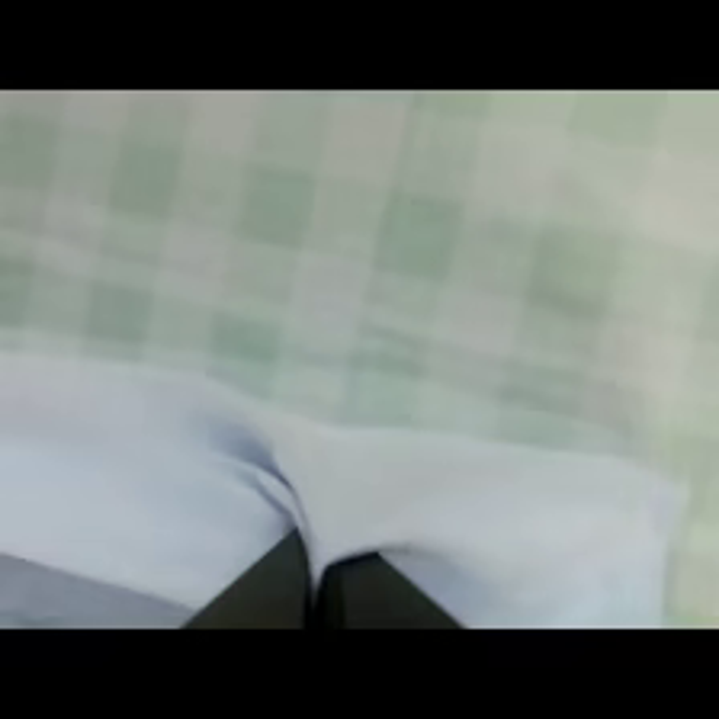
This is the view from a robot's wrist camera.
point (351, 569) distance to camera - 16 centimeters.
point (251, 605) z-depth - 14 centimeters.
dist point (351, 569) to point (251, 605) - 3 centimeters.
